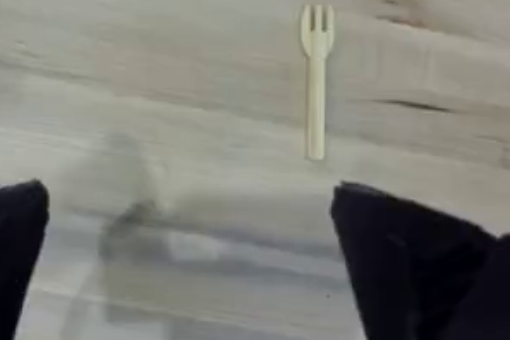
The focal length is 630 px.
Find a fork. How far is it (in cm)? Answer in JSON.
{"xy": [320, 18], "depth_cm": 45.6}
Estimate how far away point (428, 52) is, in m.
0.461
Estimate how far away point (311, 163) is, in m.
0.448
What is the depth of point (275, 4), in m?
0.455
